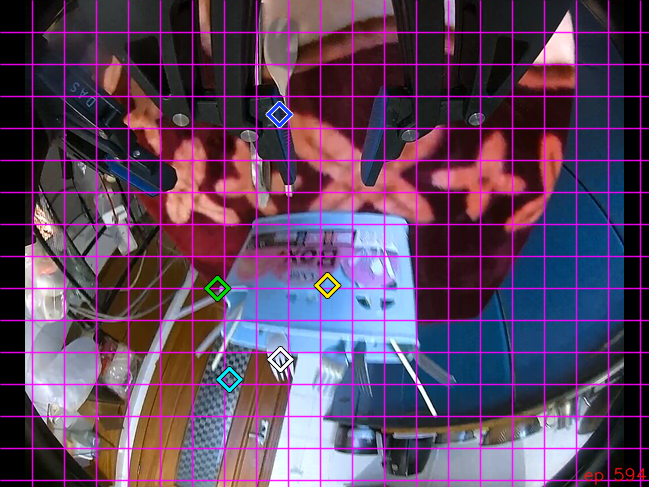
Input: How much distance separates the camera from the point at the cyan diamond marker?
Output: Approximately 45.5 inches.
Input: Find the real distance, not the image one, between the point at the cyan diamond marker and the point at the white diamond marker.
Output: I get 52.6 inches.
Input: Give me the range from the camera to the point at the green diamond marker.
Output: It's about 17.8 inches away.
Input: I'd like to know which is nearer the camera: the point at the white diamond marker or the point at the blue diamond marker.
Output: The point at the blue diamond marker, I think.
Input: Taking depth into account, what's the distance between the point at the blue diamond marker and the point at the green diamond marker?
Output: Roughly 18.2 inches in a straight line.
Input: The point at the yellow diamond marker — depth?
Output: Roughly 7.4 inches from the viewpoint.
